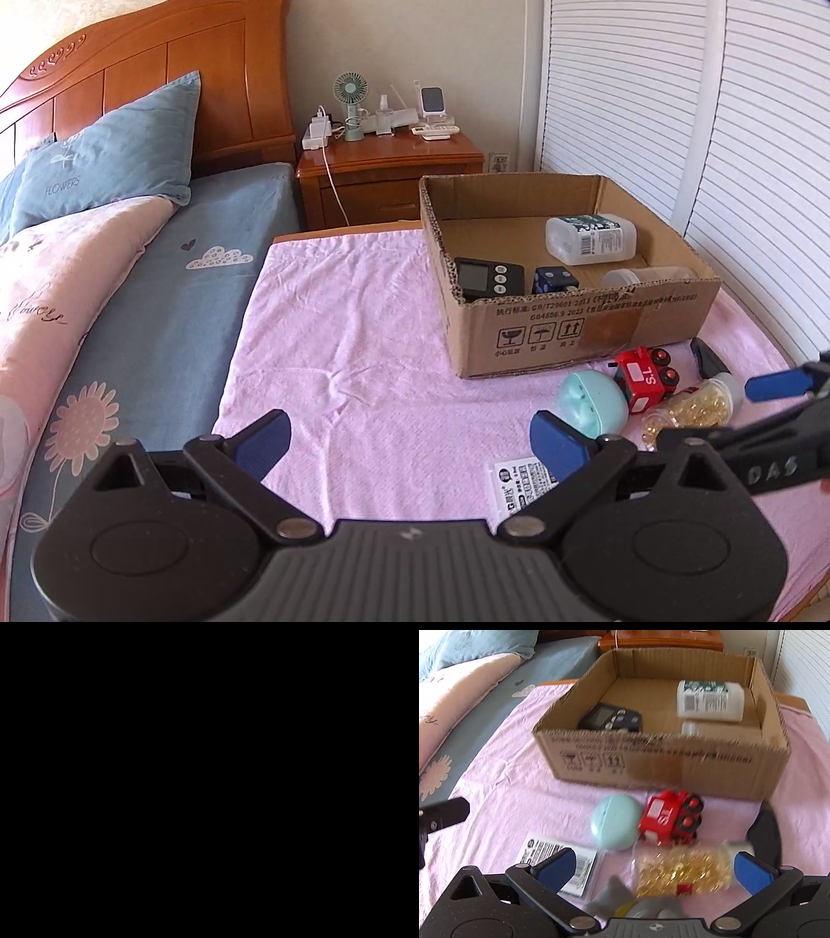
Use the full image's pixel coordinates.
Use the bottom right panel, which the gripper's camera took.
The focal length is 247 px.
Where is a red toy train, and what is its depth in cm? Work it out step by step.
Location: (671, 821)
Opposite edges: (662, 845), (680, 790)
Apparent size = √((680 − 662)² + (845 − 790)²) = 58 px
Actual size ≈ 5.4 cm
Depth = focal length × actual size ÷ apparent size = 247 × 5.4 ÷ 58 = 23.0 cm
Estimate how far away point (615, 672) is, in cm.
39.5
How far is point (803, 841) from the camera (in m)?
0.219
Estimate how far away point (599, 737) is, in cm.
21.2
